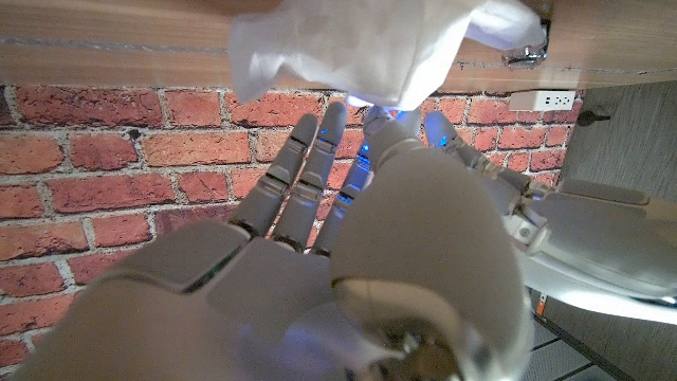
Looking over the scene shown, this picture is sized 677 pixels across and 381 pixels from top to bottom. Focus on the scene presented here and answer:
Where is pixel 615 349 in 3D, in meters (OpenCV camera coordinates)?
(1.711, 0.875, 1.476)

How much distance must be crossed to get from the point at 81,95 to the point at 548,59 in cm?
67.4

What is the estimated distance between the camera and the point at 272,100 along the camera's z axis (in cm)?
46.6

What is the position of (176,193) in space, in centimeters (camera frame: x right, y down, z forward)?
(-32.7, -1.0, 46.1)

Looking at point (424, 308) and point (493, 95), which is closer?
point (424, 308)

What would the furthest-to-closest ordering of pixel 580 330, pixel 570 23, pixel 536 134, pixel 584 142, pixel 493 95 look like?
pixel 580 330 > pixel 584 142 > pixel 536 134 > pixel 493 95 > pixel 570 23

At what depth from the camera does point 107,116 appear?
1.313 feet

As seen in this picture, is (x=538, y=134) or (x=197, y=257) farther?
(x=538, y=134)

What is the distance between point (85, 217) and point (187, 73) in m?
0.35

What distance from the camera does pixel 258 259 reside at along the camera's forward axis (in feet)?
0.22

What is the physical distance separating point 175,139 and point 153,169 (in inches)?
2.69

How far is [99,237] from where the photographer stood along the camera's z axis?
1.451ft

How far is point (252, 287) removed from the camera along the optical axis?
6.1cm

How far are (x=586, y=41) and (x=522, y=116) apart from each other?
57.7 centimetres

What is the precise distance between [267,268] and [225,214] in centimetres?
48.8

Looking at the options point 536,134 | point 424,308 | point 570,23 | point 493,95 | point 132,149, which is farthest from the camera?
point 536,134

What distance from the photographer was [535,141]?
0.73m

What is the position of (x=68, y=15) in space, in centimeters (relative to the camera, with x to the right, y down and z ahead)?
(-15.6, -9.6, 13.3)

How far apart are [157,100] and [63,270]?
1.133ft

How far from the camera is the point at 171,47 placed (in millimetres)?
194

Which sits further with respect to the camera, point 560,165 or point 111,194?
point 560,165

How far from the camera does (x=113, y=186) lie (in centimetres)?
42.8

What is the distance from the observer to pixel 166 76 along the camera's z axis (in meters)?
0.31
